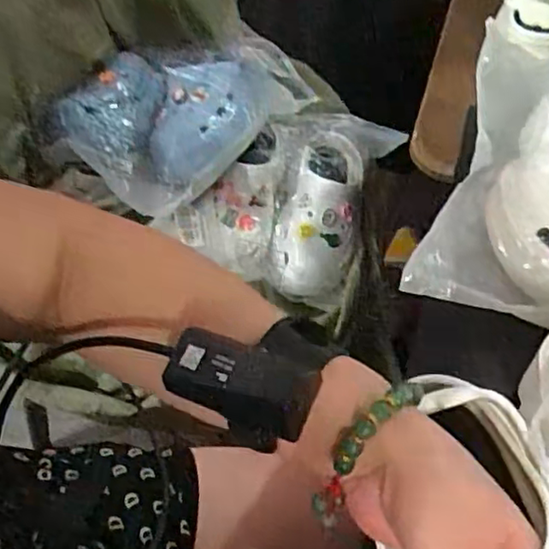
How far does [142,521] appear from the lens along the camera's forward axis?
1.735 feet

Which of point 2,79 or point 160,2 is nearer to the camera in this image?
point 2,79

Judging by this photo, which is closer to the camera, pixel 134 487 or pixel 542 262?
pixel 542 262

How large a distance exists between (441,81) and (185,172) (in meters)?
0.325

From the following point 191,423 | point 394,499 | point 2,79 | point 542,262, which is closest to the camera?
point 394,499

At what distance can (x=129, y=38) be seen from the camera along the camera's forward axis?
0.910 m

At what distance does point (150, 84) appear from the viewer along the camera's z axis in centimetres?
84.8

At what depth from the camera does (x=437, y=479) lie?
0.914ft

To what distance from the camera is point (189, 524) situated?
0.533 meters

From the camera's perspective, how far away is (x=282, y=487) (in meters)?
0.576

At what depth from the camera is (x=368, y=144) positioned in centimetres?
94.7

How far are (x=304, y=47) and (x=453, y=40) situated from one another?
2.106 feet

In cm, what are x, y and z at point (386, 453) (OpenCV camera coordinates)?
(5.1, 8.1, 29.1)

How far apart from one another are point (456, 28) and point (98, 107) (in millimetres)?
451

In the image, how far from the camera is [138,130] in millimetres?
822

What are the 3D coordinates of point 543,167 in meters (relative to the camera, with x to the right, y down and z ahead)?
(0.199, -0.079, 0.477)

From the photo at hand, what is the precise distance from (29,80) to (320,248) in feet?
1.368

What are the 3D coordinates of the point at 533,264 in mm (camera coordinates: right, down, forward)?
(182, -7, 451)

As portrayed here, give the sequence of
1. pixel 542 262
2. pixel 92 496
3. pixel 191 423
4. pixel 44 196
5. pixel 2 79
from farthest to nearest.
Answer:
pixel 2 79, pixel 191 423, pixel 92 496, pixel 542 262, pixel 44 196

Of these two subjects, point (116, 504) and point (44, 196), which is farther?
point (116, 504)

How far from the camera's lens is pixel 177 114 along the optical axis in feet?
2.675

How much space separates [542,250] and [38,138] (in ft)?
2.029

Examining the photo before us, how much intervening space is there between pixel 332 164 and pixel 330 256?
5.46 inches
